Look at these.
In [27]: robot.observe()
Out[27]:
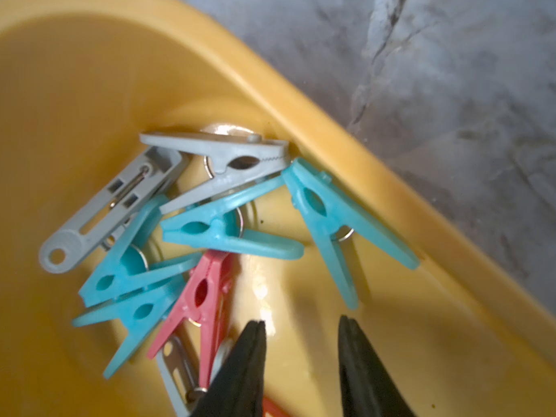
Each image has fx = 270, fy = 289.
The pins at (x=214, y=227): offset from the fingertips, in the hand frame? It needs 0.035 metres left, 0.026 metres up and 0.022 metres forward.
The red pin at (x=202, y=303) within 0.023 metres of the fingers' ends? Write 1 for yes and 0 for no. 0
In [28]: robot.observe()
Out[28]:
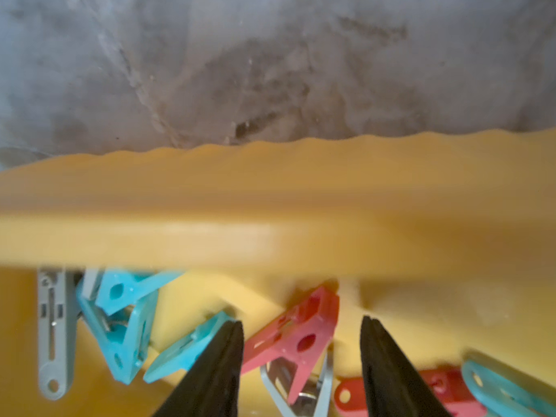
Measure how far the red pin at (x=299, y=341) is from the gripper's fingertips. The red pin at (x=299, y=341) is 0.004 metres away.
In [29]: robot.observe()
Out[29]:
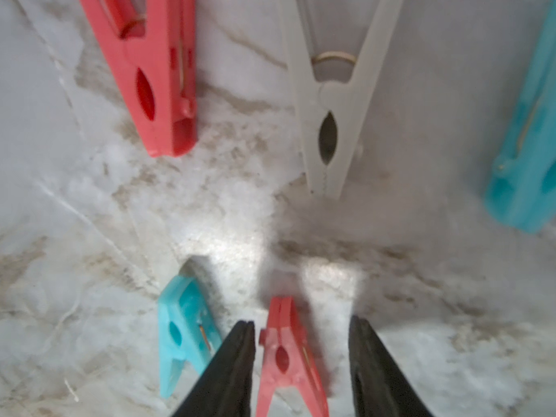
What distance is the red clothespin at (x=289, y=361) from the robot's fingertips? I'd put it at 0.012 metres.
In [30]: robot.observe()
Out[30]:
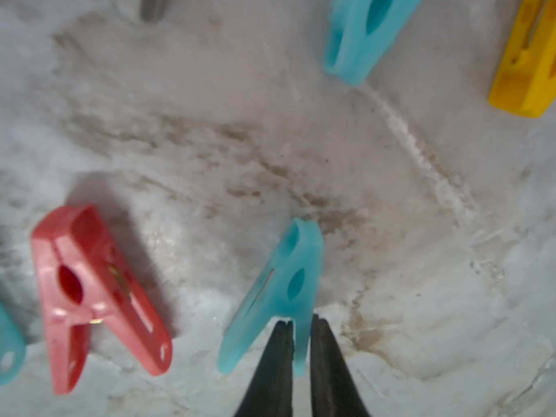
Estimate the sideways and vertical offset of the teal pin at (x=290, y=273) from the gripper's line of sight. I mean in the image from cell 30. Slide 0.005 metres left and 0.027 metres up.
